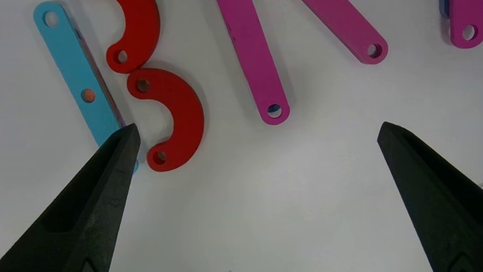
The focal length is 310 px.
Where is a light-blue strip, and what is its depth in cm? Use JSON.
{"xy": [78, 76], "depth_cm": 19.8}
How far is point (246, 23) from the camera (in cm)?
18.9
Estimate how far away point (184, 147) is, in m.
0.214
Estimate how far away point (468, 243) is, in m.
0.073
